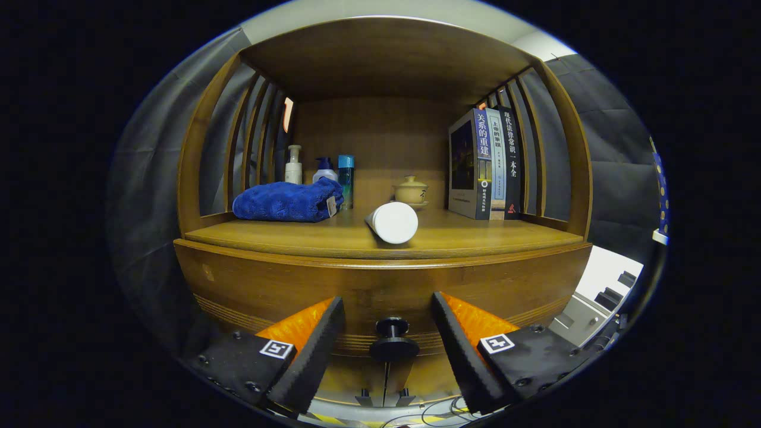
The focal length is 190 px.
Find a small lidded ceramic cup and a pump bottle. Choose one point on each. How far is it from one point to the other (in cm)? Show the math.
Small lidded ceramic cup: at (411, 192), depth: about 42.7 cm
Pump bottle: at (294, 166), depth: about 44.9 cm
Offset across the image: about 30.8 cm
Depth offset = 44.9 - 42.7 = 2.2 cm
Distance = sqrt(offset across the image^2 + depth offset^2) = sqrt(30.8^2 + 2.2^2) = 30.9 cm
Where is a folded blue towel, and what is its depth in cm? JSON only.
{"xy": [288, 203], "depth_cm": 26.4}
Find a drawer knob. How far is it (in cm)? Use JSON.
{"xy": [392, 339], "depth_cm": 10.6}
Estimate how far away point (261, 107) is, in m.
0.288
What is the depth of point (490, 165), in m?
0.315
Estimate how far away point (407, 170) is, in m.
0.514
